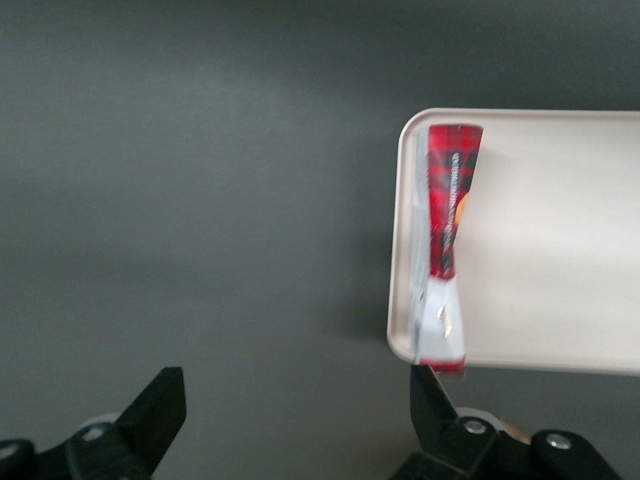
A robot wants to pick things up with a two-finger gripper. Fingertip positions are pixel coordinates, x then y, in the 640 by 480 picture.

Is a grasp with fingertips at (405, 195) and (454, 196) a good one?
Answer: No

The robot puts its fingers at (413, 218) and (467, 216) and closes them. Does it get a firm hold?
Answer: Yes

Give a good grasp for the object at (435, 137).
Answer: [[413, 253], [461, 253]]

